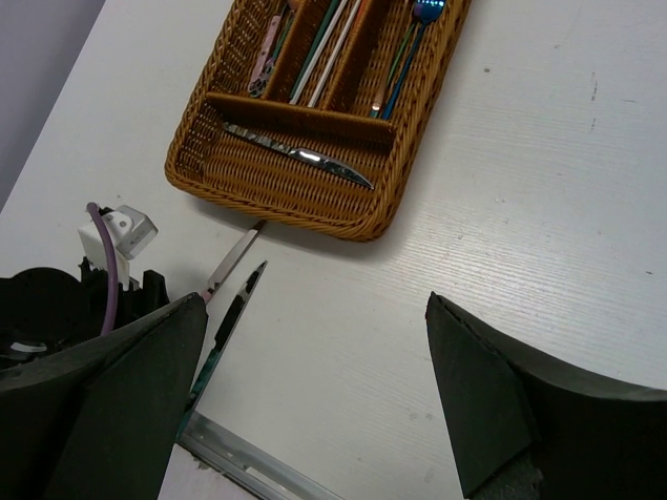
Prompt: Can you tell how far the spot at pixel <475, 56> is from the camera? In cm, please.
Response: 47.3

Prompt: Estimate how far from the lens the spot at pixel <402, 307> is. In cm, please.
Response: 42.6

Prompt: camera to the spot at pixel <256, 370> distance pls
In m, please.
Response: 0.463

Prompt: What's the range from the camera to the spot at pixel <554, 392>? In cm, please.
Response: 6.5

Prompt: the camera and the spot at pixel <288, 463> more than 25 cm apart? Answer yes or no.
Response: yes

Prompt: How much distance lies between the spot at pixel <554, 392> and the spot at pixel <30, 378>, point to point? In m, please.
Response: 0.088

